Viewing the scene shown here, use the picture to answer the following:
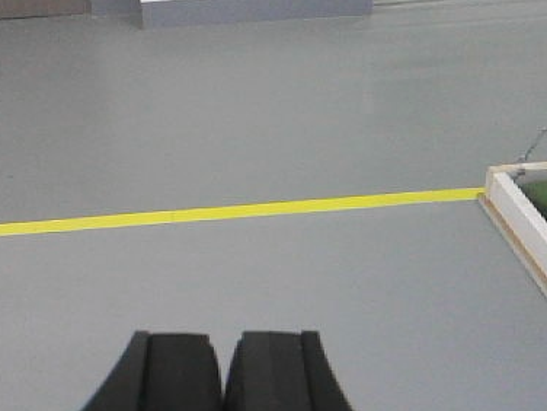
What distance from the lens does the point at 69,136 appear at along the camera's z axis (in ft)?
7.025

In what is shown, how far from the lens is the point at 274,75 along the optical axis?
2493mm

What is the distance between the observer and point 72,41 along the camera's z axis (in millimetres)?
2828

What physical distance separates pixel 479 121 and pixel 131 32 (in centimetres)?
146.0

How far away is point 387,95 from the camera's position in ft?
7.640

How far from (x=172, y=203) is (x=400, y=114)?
802 millimetres

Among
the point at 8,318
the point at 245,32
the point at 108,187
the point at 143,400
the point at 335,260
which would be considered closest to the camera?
the point at 143,400

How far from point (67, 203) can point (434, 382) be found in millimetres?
1020

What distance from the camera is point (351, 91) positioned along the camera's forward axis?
235.8cm

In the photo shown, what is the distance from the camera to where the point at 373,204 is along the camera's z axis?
1788mm

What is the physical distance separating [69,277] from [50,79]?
1.179 m

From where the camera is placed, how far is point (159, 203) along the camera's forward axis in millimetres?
1817

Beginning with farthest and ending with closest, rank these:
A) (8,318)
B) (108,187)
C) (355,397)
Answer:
(108,187) → (8,318) → (355,397)

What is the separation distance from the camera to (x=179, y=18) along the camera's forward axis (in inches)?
115.28

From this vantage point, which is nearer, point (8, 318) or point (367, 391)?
point (367, 391)

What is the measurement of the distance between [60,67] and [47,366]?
60.79 inches

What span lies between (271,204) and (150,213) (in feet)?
0.992

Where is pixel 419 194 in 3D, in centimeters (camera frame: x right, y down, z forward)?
(36.4, -2.7, 182.5)

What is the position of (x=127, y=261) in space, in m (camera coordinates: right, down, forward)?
(-0.331, 0.127, 1.612)

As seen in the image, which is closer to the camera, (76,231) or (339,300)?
(339,300)

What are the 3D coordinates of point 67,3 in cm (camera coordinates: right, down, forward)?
(-89.6, -87.8, 308.3)

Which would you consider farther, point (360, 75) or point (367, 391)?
point (360, 75)

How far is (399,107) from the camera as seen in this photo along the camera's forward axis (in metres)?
2.253
